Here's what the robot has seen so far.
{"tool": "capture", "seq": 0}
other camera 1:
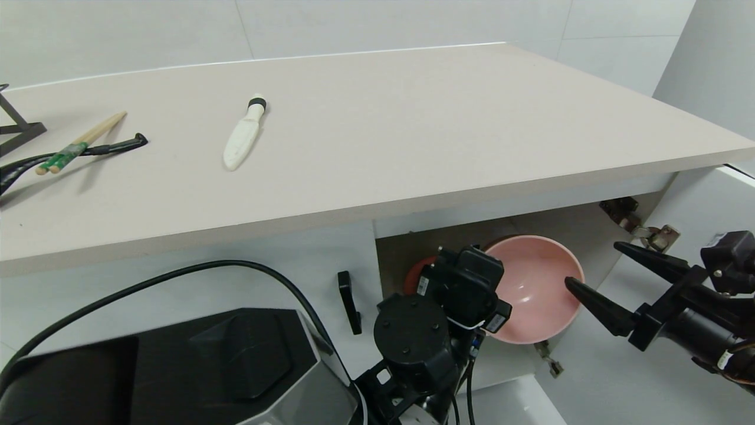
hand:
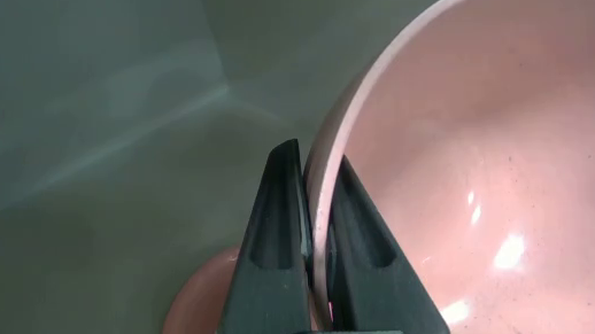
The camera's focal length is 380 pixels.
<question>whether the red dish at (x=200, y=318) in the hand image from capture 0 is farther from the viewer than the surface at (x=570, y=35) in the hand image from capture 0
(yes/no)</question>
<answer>yes</answer>
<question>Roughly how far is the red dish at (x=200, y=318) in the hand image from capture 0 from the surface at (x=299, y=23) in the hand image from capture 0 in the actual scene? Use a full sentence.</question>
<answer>The Euclidean distance from the red dish at (x=200, y=318) in the hand image from capture 0 to the surface at (x=299, y=23) in the hand image from capture 0 measures 32.7 centimetres.</answer>
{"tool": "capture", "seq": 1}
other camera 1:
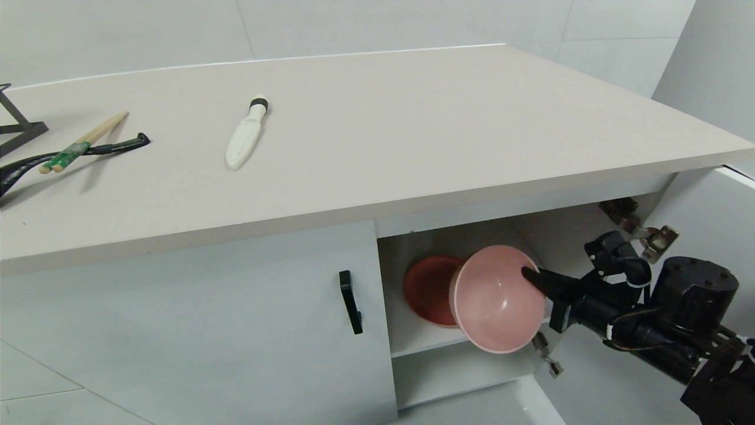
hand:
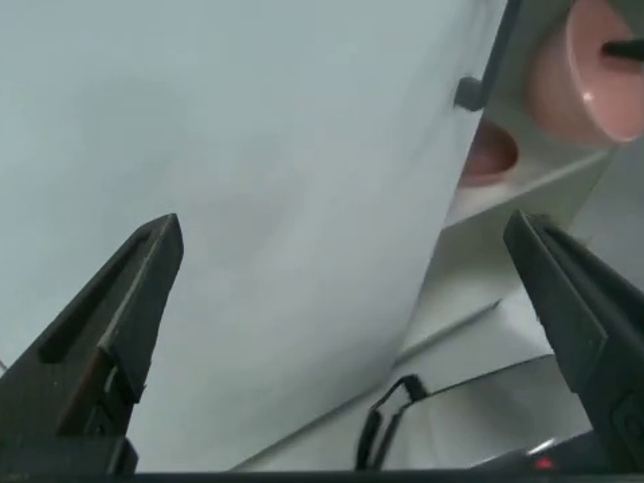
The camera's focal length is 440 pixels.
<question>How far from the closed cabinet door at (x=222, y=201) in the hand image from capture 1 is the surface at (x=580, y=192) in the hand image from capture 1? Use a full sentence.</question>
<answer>The real-world distance between the surface at (x=580, y=192) in the hand image from capture 1 and the closed cabinet door at (x=222, y=201) in the hand image from capture 1 is approximately 64.9 centimetres.</answer>
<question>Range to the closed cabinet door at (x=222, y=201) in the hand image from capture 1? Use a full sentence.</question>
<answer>Relative to the camera, the closed cabinet door at (x=222, y=201) in the hand image from capture 1 sits at a depth of 26.1 centimetres.</answer>
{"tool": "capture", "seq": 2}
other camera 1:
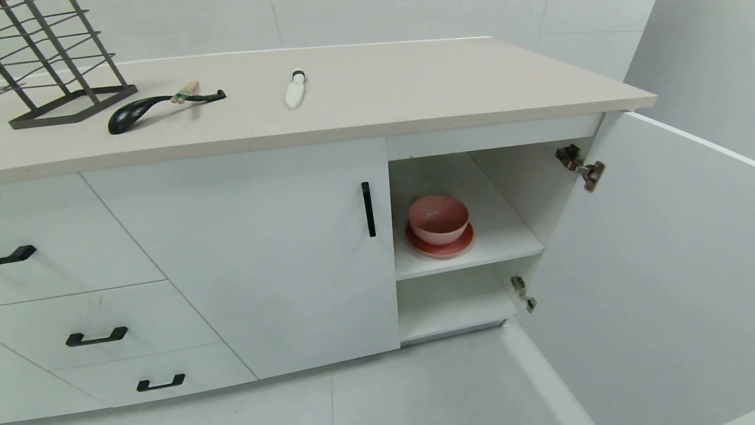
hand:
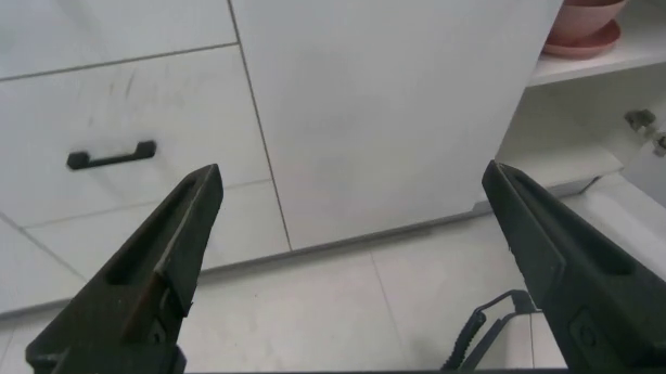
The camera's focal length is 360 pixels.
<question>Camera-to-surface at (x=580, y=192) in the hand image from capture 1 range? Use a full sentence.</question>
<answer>Seen from the camera, the surface at (x=580, y=192) in the hand image from capture 1 lies at a depth of 70.6 centimetres.</answer>
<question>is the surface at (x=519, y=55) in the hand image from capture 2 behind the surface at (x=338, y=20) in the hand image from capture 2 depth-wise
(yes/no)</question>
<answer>yes</answer>
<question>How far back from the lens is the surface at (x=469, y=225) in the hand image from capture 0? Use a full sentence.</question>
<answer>The distance from the camera to the surface at (x=469, y=225) in the hand image from capture 0 is 16.1 centimetres.</answer>
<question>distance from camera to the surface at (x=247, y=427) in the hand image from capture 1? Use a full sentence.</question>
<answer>Seen from the camera, the surface at (x=247, y=427) in the hand image from capture 1 lies at a depth of 50.4 centimetres.</answer>
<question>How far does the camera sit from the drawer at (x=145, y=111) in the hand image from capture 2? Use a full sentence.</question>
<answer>The camera sees the drawer at (x=145, y=111) in the hand image from capture 2 at a depth of 41.5 centimetres.</answer>
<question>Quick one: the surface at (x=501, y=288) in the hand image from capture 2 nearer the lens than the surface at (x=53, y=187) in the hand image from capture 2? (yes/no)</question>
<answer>no</answer>
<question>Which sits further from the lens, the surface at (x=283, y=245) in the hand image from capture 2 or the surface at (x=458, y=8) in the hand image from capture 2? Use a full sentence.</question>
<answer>Of the surface at (x=458, y=8) in the hand image from capture 2 and the surface at (x=283, y=245) in the hand image from capture 2, the more remote from the camera is the surface at (x=283, y=245) in the hand image from capture 2.</answer>
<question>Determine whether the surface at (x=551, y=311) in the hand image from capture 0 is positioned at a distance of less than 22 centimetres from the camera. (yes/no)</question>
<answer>yes</answer>
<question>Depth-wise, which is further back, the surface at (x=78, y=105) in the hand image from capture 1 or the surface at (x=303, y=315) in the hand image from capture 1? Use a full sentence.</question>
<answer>Ranking the surface at (x=78, y=105) in the hand image from capture 1 and the surface at (x=303, y=315) in the hand image from capture 1 by depth, the farther comes out as the surface at (x=303, y=315) in the hand image from capture 1.</answer>
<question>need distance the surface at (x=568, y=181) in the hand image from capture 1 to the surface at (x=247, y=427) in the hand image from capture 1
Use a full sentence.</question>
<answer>The surface at (x=247, y=427) in the hand image from capture 1 lies at a distance from the surface at (x=568, y=181) in the hand image from capture 1 of about 61.3 centimetres.</answer>
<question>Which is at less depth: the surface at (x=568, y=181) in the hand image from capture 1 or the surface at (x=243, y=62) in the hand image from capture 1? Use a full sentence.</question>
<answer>Of the surface at (x=568, y=181) in the hand image from capture 1 and the surface at (x=243, y=62) in the hand image from capture 1, the one in front from the camera's view is the surface at (x=243, y=62) in the hand image from capture 1.</answer>
